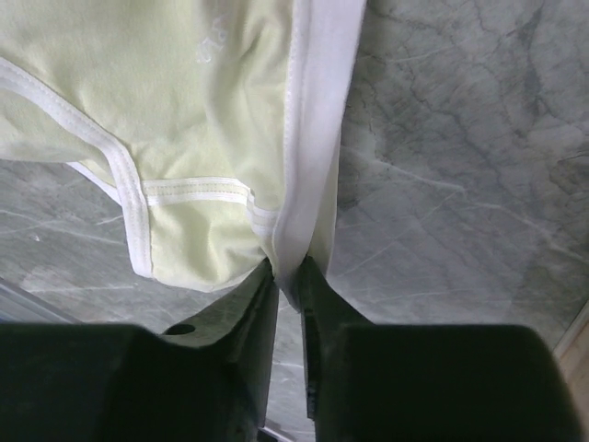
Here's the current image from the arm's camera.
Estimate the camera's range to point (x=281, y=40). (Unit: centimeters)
9.0 centimeters or so.

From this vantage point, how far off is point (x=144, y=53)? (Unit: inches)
Its depth is about 4.0 inches.

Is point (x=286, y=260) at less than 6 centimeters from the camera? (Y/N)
N

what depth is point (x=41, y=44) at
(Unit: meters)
Point (x=41, y=44) sits about 0.094 meters away.

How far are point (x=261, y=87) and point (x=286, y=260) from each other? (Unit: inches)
They're about 2.4 inches apart.

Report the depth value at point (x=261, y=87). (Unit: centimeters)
It's about 9.9 centimeters away.

